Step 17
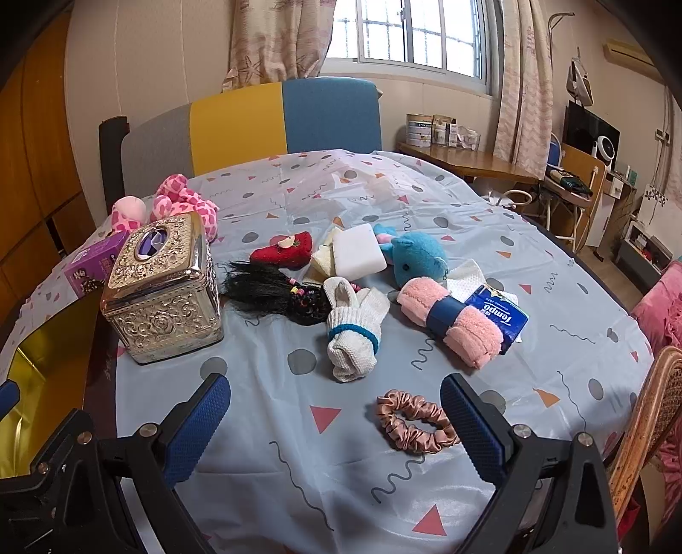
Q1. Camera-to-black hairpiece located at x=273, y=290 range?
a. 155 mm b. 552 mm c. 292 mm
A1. c. 292 mm

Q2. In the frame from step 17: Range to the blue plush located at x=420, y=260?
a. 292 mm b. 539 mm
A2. a. 292 mm

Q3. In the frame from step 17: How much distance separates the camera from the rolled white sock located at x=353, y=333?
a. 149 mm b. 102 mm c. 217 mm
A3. c. 217 mm

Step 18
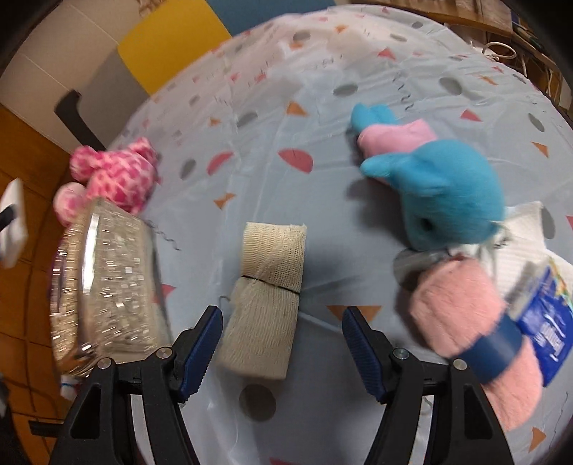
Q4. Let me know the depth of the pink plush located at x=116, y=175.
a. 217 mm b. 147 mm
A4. a. 217 mm

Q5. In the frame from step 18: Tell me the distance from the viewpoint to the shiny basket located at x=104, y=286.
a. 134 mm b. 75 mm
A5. a. 134 mm

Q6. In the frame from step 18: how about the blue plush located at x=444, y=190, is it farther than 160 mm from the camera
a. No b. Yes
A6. a. No

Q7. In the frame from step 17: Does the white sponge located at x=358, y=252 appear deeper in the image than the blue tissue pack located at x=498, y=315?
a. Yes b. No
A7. a. Yes

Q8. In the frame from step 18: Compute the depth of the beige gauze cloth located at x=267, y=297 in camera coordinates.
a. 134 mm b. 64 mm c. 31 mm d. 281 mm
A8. a. 134 mm

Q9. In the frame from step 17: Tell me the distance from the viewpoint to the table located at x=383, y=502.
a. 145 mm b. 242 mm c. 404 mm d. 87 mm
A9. a. 145 mm

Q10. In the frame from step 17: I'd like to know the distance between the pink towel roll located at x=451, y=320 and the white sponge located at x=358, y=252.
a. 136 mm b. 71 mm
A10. a. 136 mm

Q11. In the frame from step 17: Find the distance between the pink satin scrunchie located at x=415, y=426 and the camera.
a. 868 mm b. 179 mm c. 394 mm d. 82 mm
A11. b. 179 mm

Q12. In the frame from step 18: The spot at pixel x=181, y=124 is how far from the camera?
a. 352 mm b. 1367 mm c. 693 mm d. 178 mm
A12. a. 352 mm

